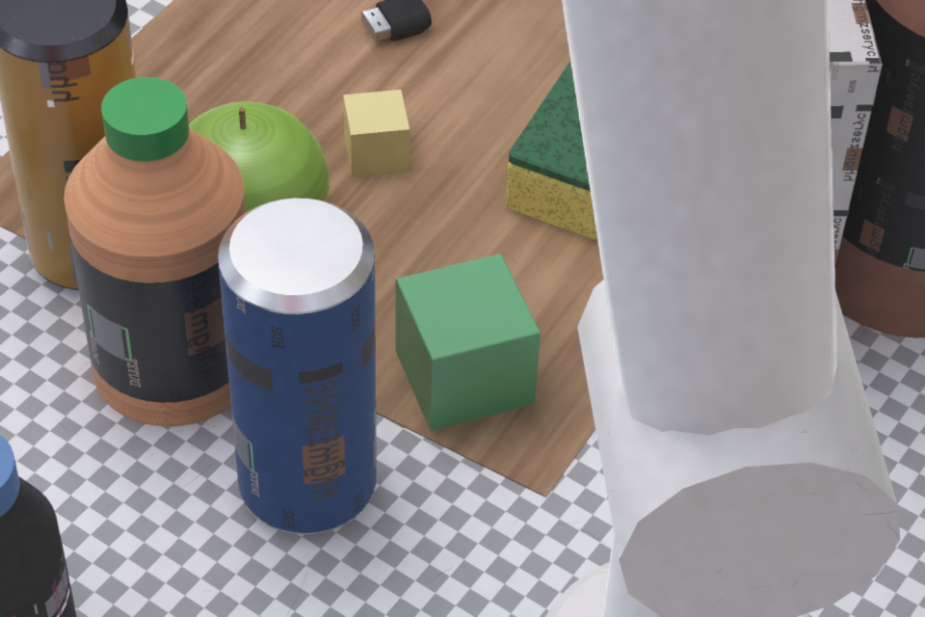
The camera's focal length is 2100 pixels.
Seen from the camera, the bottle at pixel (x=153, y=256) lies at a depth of 75.3 centimeters.
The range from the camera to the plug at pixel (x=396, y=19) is 97.3 centimeters.
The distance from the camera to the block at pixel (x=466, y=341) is 80.1 centimeters.
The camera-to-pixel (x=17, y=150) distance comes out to 81.9 centimeters.
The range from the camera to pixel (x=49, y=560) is 68.3 centimeters.
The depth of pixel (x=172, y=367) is 80.0 centimeters.
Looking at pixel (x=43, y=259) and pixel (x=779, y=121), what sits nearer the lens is pixel (x=779, y=121).
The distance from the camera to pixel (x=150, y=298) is 77.0 centimeters.
